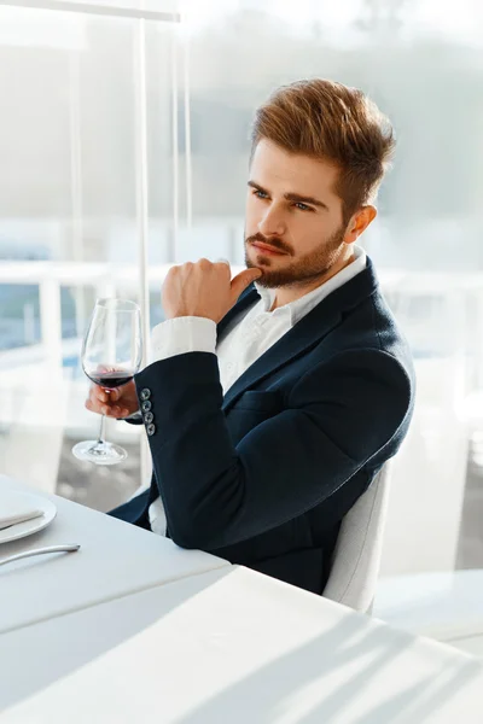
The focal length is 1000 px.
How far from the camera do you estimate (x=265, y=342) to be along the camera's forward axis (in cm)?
173

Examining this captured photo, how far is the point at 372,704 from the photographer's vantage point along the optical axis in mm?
805

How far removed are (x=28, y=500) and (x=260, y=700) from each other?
1.89 feet

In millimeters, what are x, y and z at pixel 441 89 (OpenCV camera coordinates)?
(640, -872, 3188)

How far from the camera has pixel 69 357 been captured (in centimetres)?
351

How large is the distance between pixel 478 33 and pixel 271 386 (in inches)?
84.1

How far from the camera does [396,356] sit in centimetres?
146

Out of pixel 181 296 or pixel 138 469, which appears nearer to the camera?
pixel 181 296

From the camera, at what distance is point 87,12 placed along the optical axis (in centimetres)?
303

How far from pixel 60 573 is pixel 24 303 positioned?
2531mm

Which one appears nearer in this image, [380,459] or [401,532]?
[380,459]

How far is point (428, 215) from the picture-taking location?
327 cm

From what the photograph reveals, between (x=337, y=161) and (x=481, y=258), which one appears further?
(x=481, y=258)

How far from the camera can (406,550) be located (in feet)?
11.1

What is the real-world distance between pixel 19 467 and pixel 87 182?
1047 mm

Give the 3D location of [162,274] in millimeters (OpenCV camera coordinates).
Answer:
(-270, -299, 3395)

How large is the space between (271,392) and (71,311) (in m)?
2.09

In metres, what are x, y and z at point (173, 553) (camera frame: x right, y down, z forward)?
(-0.08, 0.22, 1.16)

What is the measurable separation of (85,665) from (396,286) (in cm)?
257

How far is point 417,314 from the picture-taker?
3.29 meters

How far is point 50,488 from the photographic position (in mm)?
3592
